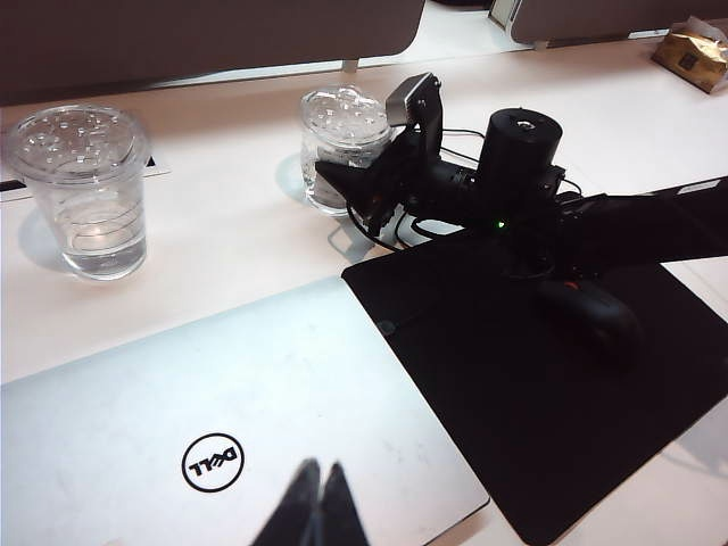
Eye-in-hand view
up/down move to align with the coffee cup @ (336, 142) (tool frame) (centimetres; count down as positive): 4.6
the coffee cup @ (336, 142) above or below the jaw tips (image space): above
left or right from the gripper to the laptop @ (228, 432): left
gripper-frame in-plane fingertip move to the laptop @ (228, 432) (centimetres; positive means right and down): -9.6, 19.7
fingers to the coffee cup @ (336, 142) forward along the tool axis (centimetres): 41.5
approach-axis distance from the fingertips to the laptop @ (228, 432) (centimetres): 20.1
